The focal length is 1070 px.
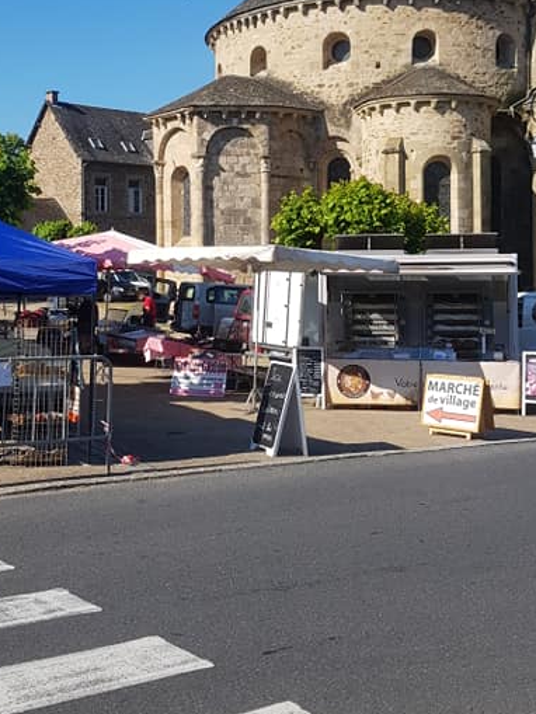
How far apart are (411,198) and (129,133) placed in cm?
3496

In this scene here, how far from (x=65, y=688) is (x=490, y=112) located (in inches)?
1187

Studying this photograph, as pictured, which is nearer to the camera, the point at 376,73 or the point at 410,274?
the point at 410,274

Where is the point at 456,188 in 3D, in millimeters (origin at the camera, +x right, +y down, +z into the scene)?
(5743, -5126, 32167)

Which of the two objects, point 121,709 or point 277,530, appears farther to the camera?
point 277,530

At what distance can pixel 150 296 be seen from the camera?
3054 centimetres

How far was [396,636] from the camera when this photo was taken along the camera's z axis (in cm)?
589

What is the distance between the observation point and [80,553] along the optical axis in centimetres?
761

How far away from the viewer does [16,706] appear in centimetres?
488

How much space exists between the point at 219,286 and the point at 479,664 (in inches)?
865

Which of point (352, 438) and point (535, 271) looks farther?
point (535, 271)

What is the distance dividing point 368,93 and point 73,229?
77.8ft

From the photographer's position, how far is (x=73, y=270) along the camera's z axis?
11.5 meters

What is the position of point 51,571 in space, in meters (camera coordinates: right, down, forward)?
(-1.41, 1.39, 7.10)

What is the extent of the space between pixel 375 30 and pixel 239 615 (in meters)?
30.2

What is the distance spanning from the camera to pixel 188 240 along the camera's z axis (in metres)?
35.1

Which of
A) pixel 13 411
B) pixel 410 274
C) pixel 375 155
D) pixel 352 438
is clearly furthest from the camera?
pixel 375 155

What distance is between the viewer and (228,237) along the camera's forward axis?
34.3 m

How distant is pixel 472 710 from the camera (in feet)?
16.2

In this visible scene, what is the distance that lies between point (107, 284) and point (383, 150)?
31.0ft

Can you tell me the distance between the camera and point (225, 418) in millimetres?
15027

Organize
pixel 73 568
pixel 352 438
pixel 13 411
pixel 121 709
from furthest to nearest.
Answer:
pixel 352 438 > pixel 13 411 > pixel 73 568 > pixel 121 709

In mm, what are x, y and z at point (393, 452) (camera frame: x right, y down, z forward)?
(1467, 1101, 12658)
